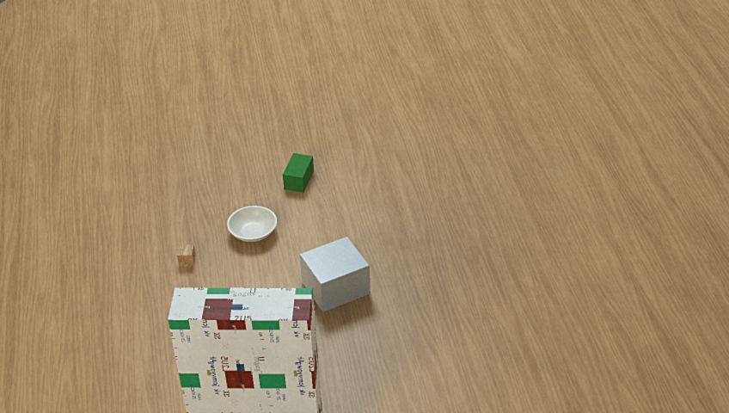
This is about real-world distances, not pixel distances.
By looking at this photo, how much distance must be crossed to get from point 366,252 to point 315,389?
18.83 inches

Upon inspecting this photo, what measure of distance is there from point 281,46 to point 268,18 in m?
0.115

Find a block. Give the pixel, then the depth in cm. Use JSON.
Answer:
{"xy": [298, 172], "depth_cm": 208.9}

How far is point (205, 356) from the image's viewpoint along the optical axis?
1.491 m

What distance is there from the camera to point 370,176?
213.0 centimetres

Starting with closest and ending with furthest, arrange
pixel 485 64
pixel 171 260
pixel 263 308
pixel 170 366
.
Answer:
1. pixel 263 308
2. pixel 170 366
3. pixel 171 260
4. pixel 485 64

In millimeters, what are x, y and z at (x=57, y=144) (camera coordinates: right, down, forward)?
(-589, -119, 2228)

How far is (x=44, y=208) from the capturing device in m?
2.087

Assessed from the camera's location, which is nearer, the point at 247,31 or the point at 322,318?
the point at 322,318

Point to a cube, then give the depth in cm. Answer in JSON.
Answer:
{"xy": [186, 255], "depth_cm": 194.9}

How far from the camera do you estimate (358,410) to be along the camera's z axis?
5.658 ft

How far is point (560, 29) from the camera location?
8.142ft

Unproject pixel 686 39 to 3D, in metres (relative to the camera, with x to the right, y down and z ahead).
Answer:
(0.676, -0.351, 2.442)

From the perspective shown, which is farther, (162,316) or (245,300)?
(162,316)

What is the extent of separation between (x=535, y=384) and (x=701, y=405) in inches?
9.59

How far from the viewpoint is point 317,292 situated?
6.118 ft

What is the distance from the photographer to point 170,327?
4.780 feet

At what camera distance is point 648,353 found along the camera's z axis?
1.794 m

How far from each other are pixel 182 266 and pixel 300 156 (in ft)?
1.031
